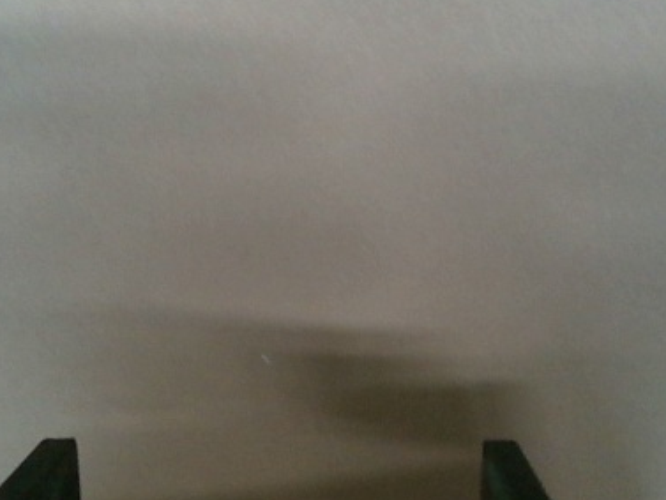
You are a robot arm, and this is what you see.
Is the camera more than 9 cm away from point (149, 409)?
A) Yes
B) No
A
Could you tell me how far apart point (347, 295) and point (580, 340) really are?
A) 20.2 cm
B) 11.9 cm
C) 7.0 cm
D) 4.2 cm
C
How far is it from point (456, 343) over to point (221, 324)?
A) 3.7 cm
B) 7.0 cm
B
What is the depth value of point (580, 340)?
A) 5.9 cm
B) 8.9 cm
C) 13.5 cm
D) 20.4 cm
D
